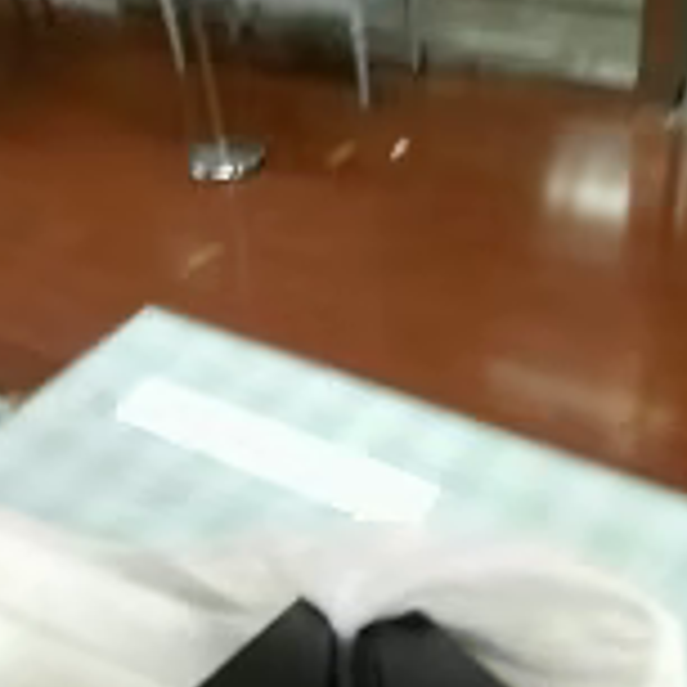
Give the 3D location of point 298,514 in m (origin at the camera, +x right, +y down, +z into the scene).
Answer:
(-0.041, 0.158, 0.941)

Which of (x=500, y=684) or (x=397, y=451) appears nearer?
(x=500, y=684)

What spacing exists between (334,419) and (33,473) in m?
0.304

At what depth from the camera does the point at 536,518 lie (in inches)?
35.87

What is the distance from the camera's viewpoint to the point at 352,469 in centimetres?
97.8

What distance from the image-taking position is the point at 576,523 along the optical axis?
2.957 feet

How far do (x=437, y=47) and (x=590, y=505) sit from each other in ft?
4.040

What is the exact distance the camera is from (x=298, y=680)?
0.466 ft

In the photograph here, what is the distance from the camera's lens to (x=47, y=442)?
3.439 feet

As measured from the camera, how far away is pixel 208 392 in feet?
3.558

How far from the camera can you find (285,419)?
1042 millimetres

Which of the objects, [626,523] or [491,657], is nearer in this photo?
[491,657]

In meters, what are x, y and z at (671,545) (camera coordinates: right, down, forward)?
(0.280, 0.173, 0.873)

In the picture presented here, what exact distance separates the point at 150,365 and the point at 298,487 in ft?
0.849

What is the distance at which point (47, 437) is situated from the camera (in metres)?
1.053

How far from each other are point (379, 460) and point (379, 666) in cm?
83.5

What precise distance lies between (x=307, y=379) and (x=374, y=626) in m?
0.923

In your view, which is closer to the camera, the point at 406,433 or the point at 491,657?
the point at 491,657

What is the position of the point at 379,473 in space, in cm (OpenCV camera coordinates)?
(3.4, 12.4, 97.1)

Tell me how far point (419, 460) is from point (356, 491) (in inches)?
2.79

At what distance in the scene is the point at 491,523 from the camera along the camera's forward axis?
2.987 ft
